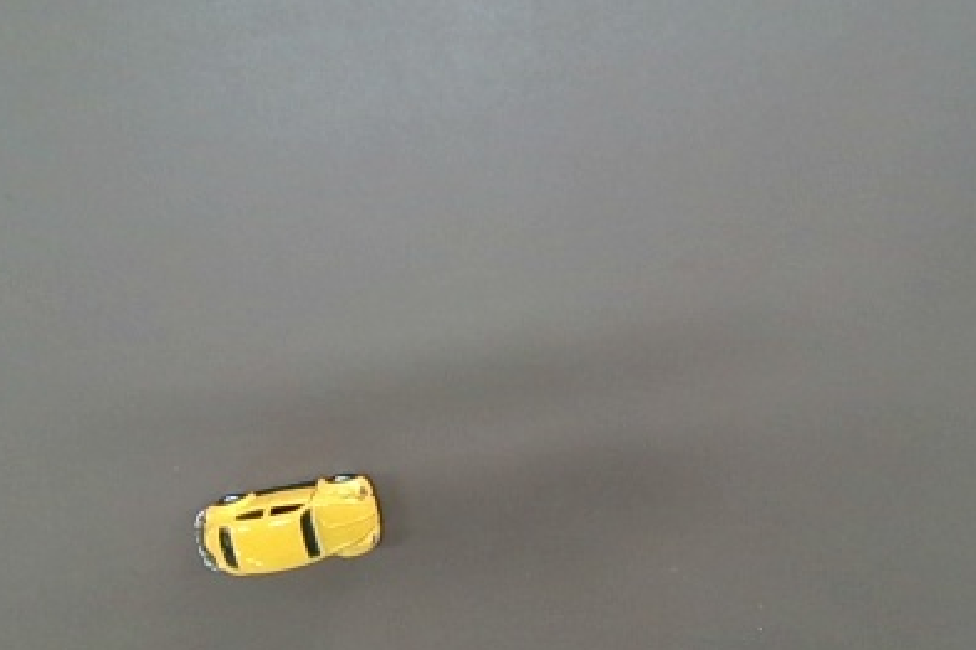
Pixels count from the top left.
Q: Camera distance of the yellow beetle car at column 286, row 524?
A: 56.1 centimetres
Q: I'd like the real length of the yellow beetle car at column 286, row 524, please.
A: 11.0 centimetres
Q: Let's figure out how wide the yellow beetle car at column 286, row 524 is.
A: 4.5 centimetres
